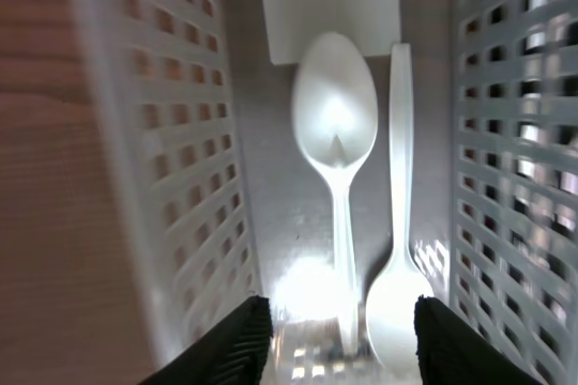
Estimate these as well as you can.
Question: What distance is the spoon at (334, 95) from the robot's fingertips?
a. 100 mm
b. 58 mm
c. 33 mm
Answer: a

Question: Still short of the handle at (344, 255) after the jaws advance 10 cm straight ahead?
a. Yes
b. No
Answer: b

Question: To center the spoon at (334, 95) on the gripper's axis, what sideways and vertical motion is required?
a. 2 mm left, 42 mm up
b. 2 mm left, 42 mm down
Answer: a

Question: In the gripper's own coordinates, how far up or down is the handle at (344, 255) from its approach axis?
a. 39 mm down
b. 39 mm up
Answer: a

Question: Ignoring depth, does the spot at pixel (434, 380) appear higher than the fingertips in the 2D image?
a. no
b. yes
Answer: a

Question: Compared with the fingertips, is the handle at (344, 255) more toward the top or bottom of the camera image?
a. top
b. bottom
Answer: a

